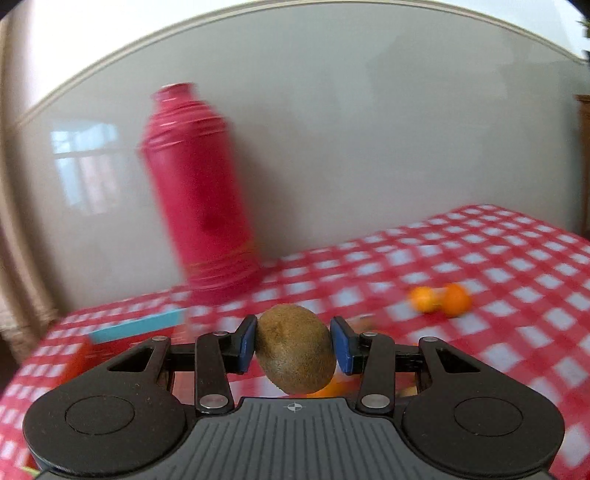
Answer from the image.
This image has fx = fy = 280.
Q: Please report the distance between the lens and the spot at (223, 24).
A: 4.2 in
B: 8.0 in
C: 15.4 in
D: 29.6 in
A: C
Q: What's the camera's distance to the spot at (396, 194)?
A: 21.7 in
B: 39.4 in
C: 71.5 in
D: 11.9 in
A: A
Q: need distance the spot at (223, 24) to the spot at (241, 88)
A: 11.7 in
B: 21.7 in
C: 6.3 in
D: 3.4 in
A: C
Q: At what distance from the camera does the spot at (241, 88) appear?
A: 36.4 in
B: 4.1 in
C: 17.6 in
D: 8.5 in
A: C
